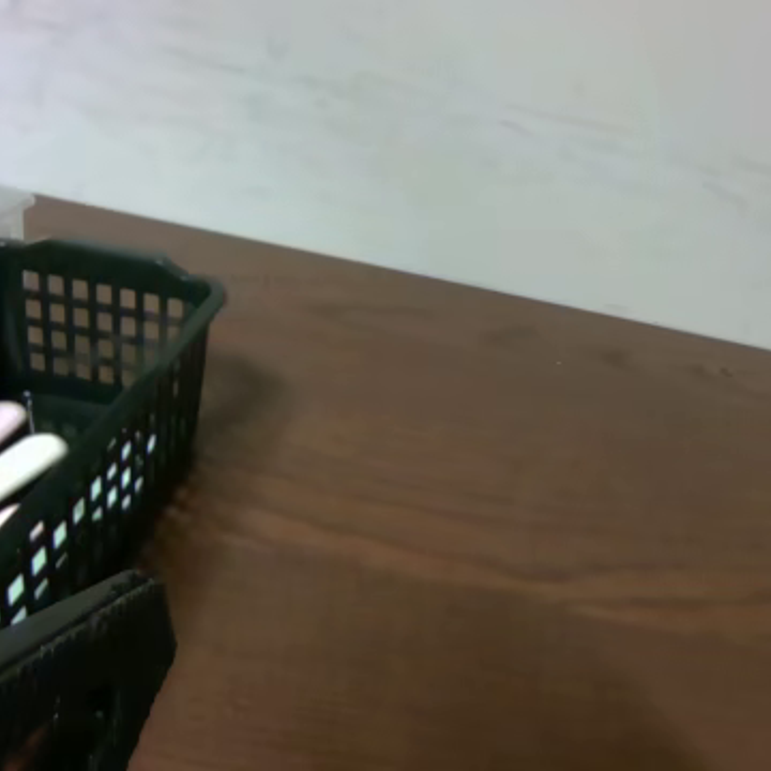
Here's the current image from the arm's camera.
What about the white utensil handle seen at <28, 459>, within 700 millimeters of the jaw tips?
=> yes
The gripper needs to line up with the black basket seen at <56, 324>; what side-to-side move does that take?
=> It's 226 millimeters to the left.
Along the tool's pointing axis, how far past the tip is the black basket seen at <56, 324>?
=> Roughly 263 millimeters ahead of the tips.
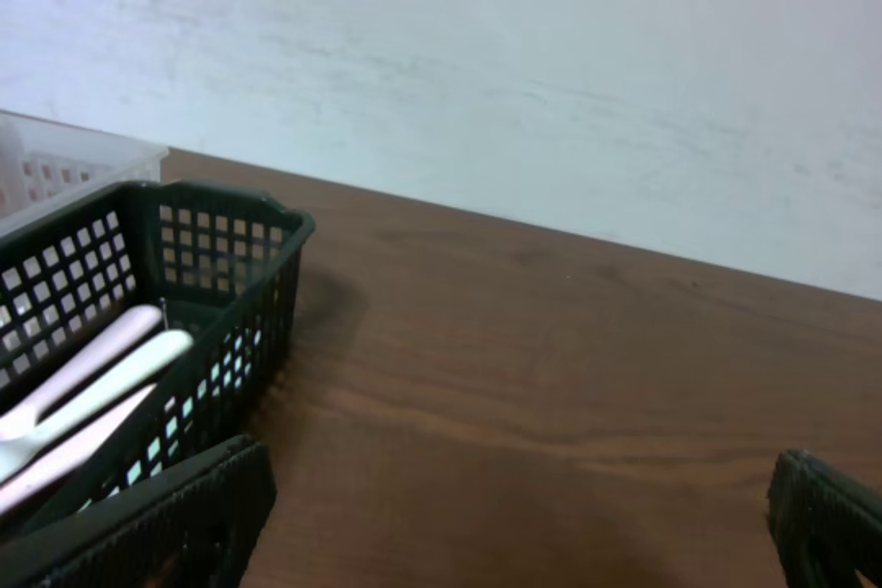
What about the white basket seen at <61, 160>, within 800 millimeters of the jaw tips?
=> yes
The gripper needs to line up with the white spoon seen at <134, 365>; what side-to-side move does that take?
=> It's 223 millimeters to the left.
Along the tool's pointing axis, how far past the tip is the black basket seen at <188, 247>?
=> Roughly 263 millimeters ahead of the tips.
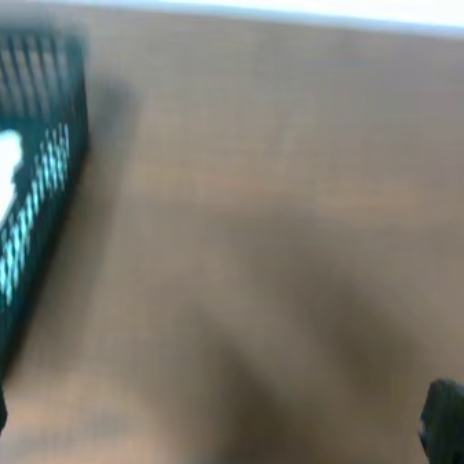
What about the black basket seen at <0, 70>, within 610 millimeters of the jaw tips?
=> yes
